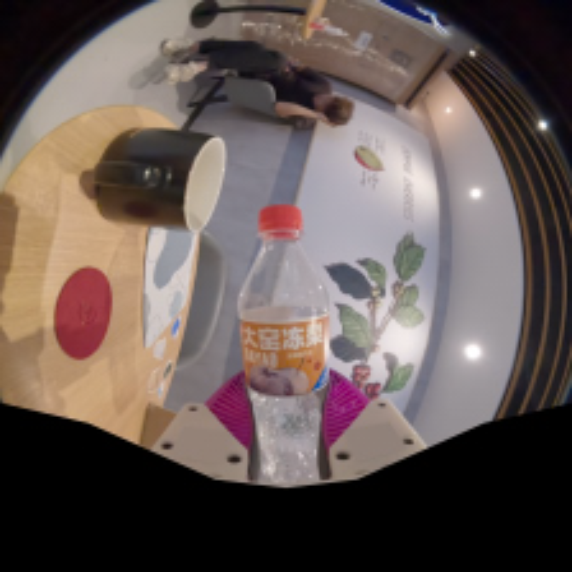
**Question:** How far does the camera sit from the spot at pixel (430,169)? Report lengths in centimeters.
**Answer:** 152.0 cm

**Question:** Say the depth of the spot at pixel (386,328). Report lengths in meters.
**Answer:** 1.353 m

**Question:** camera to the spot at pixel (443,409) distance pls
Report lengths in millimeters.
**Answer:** 1160 mm

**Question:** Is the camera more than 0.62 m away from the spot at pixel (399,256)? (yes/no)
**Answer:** Yes

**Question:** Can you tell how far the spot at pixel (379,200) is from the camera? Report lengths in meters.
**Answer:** 1.409 m

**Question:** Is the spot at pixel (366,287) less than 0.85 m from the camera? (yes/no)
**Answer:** No

